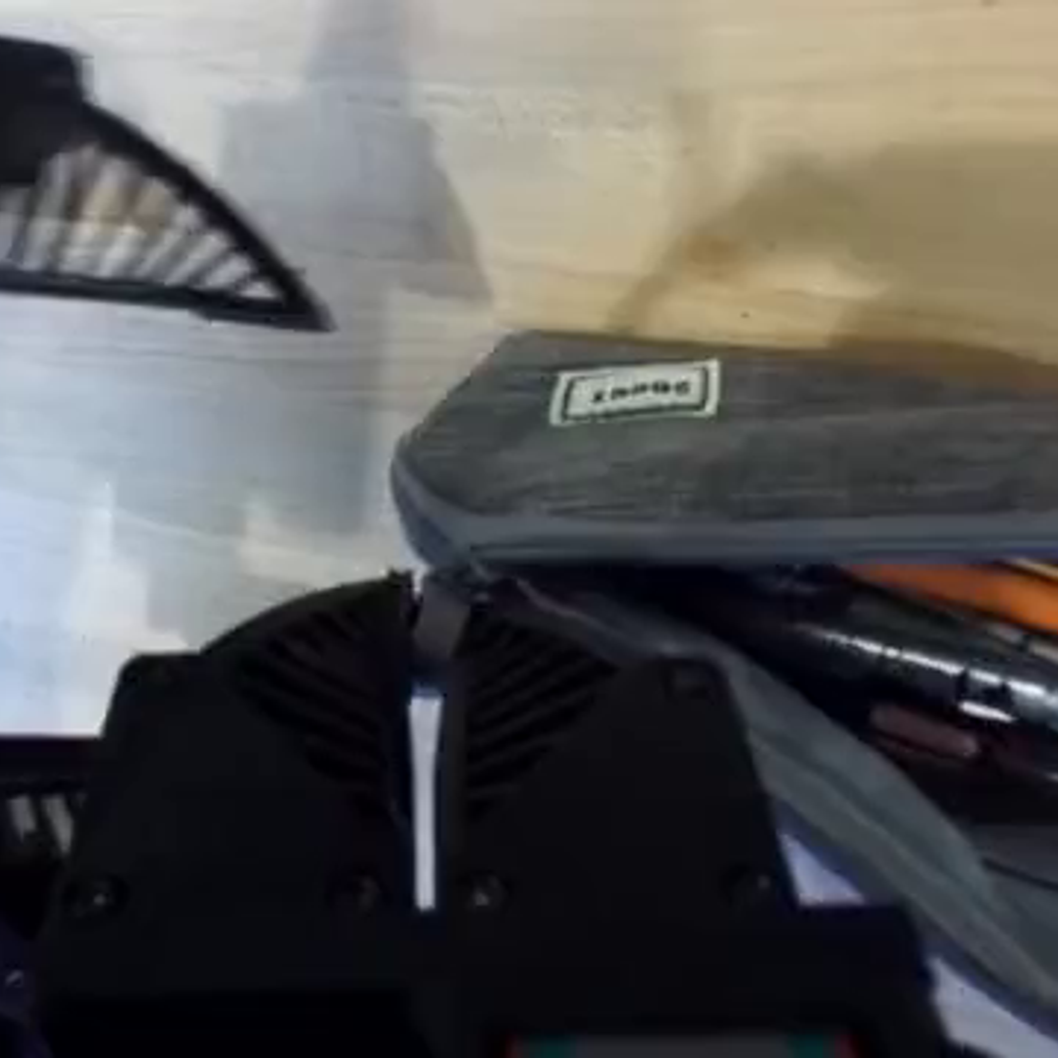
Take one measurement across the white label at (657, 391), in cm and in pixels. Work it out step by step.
Actual size ≈ 3.7 cm
Opposite edges: (555, 398), (719, 387)
Size in the image = √((719 − 555)² + (398 − 387)²) = 164 px
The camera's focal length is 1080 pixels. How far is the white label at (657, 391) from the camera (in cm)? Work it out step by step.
Depth = focal length × actual size / size in the image = 1080 × 3.7 / 164 = 24.4 cm
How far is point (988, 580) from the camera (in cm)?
23.6
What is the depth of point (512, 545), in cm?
21.1
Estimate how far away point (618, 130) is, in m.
0.278
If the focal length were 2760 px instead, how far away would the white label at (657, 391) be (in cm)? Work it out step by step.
Depth = focal length × actual size / size in the image = 2760 × 3.7 / 164 = 62.3 cm
